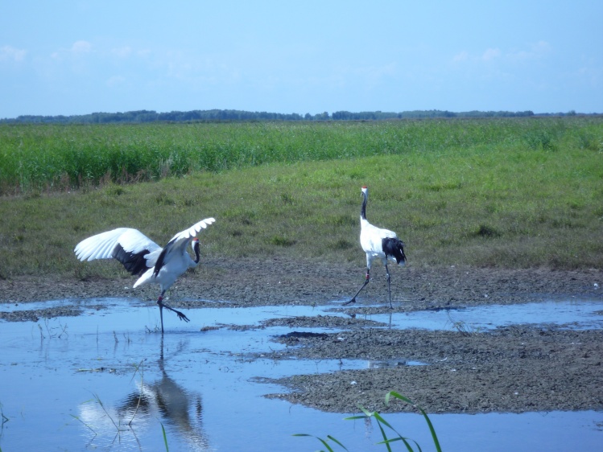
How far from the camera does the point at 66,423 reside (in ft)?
36.3

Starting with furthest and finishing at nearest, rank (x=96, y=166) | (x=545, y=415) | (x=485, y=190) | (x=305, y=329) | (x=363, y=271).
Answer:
(x=96, y=166)
(x=485, y=190)
(x=363, y=271)
(x=305, y=329)
(x=545, y=415)

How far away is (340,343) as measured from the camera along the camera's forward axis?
1459 cm

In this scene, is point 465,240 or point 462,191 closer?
point 465,240

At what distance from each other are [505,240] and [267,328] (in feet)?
31.9

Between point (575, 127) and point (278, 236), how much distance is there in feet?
143

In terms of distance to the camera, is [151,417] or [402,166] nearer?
[151,417]

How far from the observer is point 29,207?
31123mm

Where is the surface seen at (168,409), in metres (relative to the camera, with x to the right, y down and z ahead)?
(-1.05, 1.45, 11.61)

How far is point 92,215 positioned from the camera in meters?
29.6

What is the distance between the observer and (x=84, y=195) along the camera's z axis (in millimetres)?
33874

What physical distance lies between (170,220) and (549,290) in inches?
414

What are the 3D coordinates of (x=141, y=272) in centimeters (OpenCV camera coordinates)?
(-193, 56, 1770)

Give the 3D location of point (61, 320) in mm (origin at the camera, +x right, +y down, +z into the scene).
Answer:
(-2761, 1089, 16952)

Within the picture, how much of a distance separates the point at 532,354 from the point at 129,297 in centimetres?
758

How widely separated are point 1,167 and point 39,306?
807 inches

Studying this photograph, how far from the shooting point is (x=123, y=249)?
684 inches

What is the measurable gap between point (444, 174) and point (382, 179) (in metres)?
1.85

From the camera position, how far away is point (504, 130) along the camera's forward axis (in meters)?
67.5

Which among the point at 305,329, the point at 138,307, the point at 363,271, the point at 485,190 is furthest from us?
the point at 485,190

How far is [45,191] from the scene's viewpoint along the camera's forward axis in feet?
121

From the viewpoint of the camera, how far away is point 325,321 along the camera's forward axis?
651 inches

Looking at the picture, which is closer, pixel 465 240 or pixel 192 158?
pixel 465 240
